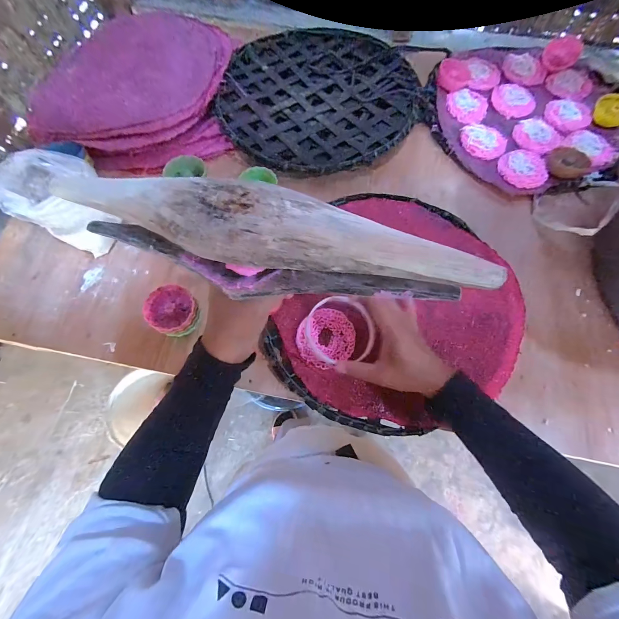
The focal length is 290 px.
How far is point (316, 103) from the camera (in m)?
0.514
